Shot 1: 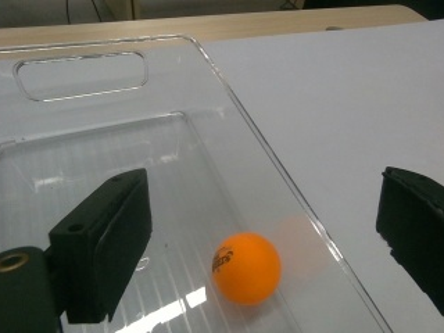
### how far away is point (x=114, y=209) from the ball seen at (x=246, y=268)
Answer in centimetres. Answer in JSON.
{"estimate_cm": 10.6}

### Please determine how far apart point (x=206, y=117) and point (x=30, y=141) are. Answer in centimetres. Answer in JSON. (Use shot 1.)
{"estimate_cm": 14.5}

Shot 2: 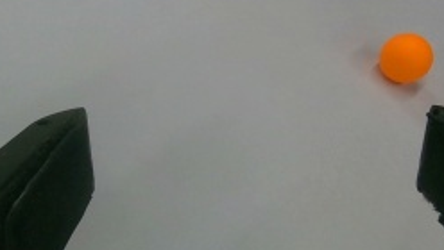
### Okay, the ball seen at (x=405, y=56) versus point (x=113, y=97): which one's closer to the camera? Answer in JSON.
{"estimate": "point (x=113, y=97)"}

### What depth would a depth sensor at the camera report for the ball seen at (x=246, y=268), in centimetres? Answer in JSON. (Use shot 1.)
{"estimate_cm": 16.3}

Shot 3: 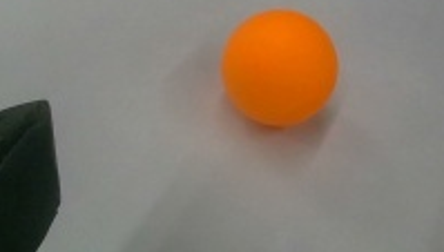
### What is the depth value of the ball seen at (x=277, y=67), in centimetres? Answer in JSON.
{"estimate_cm": 15.1}

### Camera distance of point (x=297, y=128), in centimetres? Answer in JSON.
{"estimate_cm": 17.9}

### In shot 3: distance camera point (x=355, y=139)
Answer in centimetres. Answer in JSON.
{"estimate_cm": 18.0}

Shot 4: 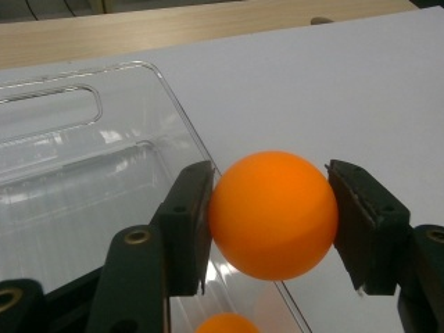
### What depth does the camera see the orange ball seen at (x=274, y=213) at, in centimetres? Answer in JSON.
{"estimate_cm": 7.3}

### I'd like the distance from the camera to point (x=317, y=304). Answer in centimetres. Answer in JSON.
{"estimate_cm": 19.7}

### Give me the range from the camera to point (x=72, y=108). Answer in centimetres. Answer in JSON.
{"estimate_cm": 25.7}

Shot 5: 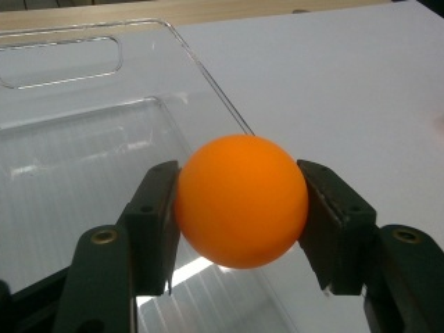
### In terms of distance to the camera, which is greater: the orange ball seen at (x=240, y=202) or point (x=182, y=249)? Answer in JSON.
{"estimate": "point (x=182, y=249)"}

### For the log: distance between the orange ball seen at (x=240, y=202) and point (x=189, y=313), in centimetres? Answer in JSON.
{"estimate_cm": 14.0}

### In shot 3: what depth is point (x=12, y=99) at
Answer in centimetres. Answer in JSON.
{"estimate_cm": 16.7}

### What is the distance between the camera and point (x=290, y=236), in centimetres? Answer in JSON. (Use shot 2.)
{"estimate_cm": 22.4}

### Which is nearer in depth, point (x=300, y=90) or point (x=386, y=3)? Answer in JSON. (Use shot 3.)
{"estimate": "point (x=300, y=90)"}

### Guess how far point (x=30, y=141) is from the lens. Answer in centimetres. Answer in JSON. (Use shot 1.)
{"estimate_cm": 24.6}

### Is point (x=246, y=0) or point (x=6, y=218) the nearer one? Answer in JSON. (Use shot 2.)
{"estimate": "point (x=6, y=218)"}

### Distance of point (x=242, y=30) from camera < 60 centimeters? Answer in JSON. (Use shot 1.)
{"estimate": true}

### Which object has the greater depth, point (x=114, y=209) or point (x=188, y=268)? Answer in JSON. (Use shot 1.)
{"estimate": "point (x=188, y=268)"}

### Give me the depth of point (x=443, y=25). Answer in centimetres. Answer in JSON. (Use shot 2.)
{"estimate_cm": 39.2}

